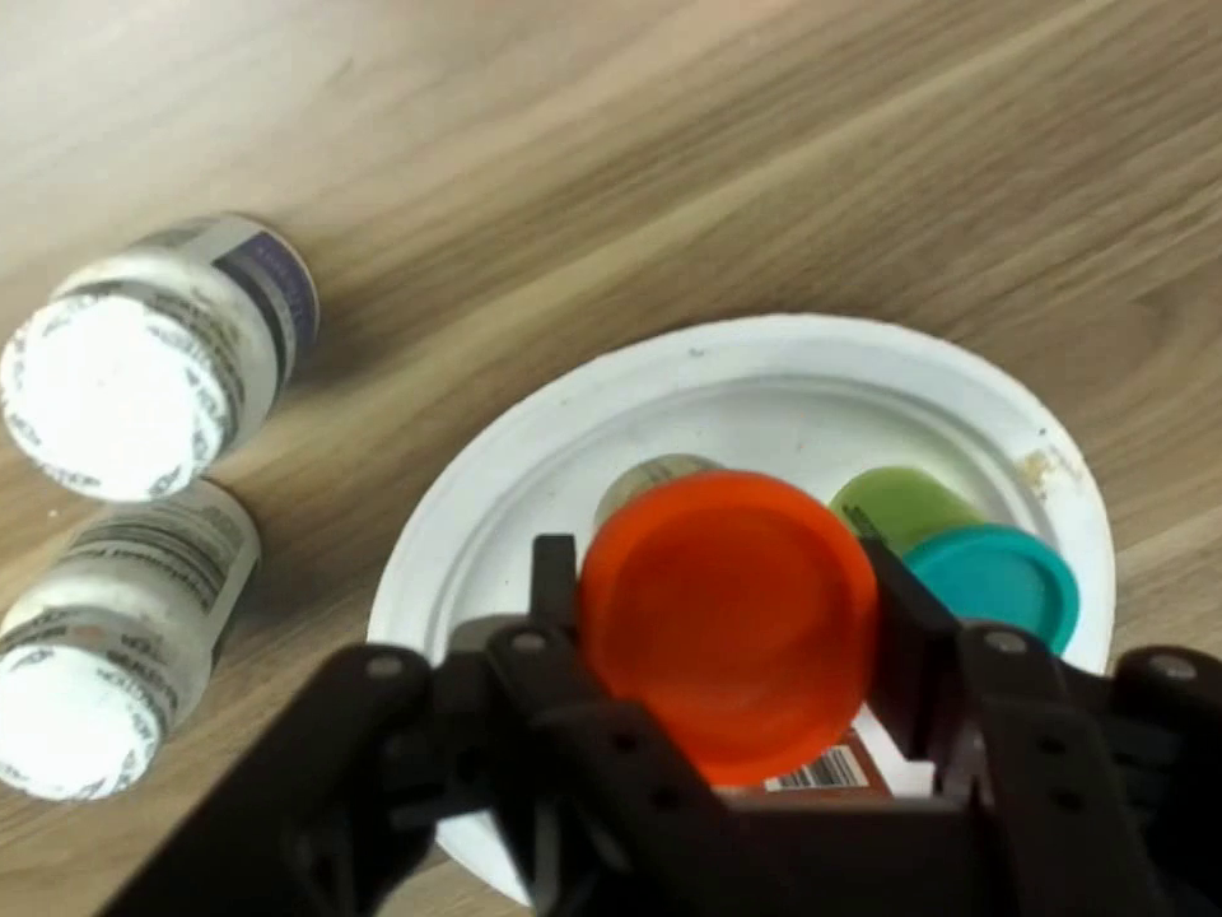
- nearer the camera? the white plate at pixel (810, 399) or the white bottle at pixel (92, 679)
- The white bottle is nearer the lens.
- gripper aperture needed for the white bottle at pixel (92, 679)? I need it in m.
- I'd estimate 0.043 meters.
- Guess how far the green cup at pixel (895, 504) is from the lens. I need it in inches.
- I'd estimate 9.8 inches.
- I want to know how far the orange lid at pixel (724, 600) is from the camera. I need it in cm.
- That's 15.2 centimeters.
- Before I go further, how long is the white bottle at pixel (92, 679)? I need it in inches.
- Roughly 3.4 inches at its longest.
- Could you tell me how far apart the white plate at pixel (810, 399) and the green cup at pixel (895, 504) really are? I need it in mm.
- ~36 millimeters
